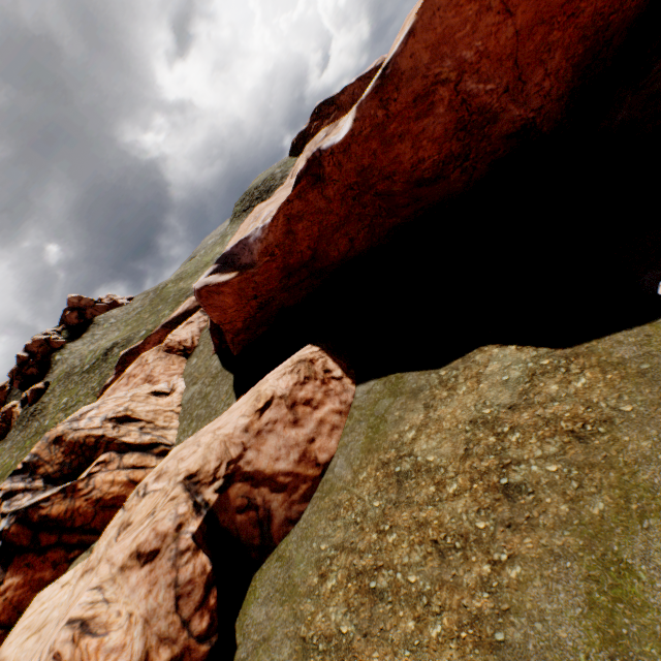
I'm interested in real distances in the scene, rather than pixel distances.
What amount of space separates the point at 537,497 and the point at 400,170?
14.1 m

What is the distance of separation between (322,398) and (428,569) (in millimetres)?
6933

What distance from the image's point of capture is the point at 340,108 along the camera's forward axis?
54.2m

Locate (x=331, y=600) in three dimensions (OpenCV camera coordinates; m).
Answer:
(0.01, 7.26, 8.88)

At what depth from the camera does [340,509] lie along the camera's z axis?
34.9ft

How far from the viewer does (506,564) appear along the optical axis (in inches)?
281

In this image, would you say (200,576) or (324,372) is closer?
(200,576)

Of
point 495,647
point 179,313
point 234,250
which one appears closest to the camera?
point 495,647

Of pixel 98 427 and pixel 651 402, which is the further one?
pixel 98 427

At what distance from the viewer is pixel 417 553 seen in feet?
27.5

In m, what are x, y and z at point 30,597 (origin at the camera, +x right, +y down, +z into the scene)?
(-13.94, 12.41, 15.36)

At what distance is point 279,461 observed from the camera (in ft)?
40.3

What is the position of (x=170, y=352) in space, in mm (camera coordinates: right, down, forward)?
(-15231, 2120, 31547)

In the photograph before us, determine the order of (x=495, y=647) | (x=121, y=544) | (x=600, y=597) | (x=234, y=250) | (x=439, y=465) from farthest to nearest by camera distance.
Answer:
(x=234, y=250) → (x=121, y=544) → (x=439, y=465) → (x=495, y=647) → (x=600, y=597)

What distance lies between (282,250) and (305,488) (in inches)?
485

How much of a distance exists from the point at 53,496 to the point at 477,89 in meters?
28.1

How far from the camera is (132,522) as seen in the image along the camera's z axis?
12414mm

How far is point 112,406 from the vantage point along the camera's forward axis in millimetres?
23109

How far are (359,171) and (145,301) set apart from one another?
5892 cm

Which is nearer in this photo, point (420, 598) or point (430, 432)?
point (420, 598)

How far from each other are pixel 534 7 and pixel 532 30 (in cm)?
68

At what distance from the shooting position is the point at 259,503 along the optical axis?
460 inches

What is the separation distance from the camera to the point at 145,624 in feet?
29.8
